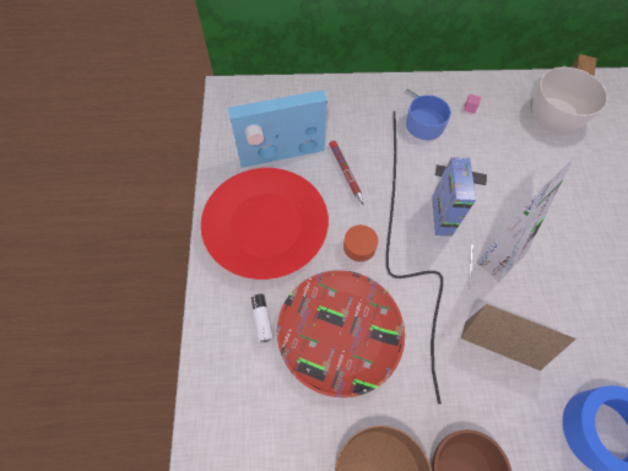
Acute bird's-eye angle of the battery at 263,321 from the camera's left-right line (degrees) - 77°
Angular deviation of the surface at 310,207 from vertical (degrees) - 70°
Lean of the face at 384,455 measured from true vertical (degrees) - 90°
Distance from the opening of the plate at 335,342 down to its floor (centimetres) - 1.3 cm
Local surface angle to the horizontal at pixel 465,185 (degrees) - 0°
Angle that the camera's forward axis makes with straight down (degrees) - 27°
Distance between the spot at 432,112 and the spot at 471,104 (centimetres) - 7.6 cm
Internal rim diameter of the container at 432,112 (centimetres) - 7.3 cm
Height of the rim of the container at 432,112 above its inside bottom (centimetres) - 3.1 cm
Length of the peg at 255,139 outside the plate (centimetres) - 2.0 cm
